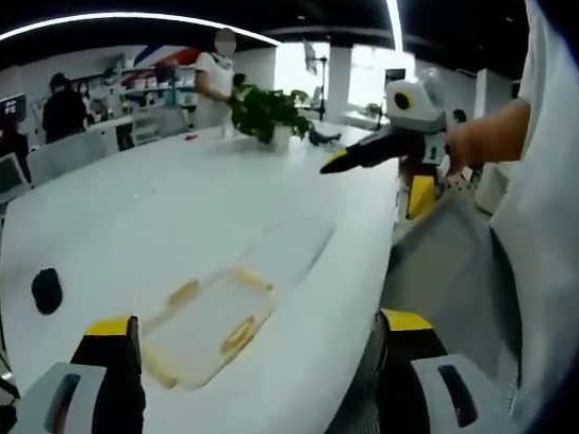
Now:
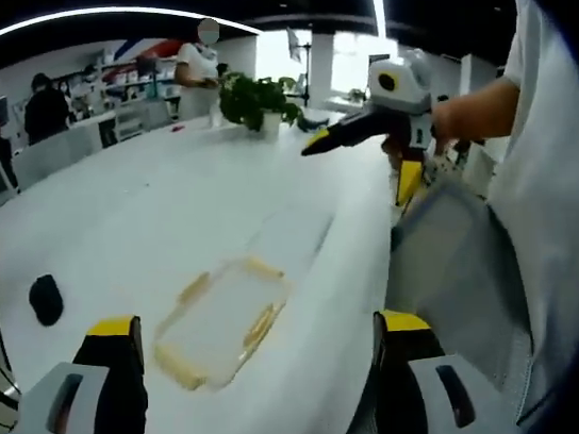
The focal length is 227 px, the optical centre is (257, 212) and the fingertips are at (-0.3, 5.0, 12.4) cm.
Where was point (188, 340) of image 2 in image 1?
[172, 342]
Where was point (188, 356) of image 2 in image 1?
[169, 357]
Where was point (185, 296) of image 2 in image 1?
[173, 300]
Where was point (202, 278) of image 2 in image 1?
[191, 285]
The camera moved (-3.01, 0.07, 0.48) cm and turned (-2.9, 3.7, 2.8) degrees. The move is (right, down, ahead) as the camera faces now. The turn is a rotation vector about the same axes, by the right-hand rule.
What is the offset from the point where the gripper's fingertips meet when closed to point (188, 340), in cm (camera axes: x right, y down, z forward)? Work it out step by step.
Same point in image 1: (172, 342)
Lens distortion: too large to triangulate
Estimated depth: about 22.8 cm
Right of the camera: about -8.2 cm
Down from the camera: about 15.2 cm
From the fingertips = (right, down, depth) - fingertips = (-8.2, 15.2, 22.8) - (-0.3, 5.0, 12.4) = (-7.9, 10.2, 10.4) cm
Would the fingertips close on that exact spot? no
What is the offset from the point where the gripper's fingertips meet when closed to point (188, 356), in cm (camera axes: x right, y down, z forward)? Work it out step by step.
Same point in image 1: (169, 357)
Lens distortion: too large to triangulate
Estimated depth: about 21.1 cm
Right of the camera: about -7.9 cm
Down from the camera: about 16.4 cm
From the fingertips = (right, down, depth) - fingertips = (-7.9, 16.4, 21.1) - (-0.3, 5.0, 12.4) = (-7.6, 11.4, 8.7) cm
Would the fingertips close on that exact spot? no
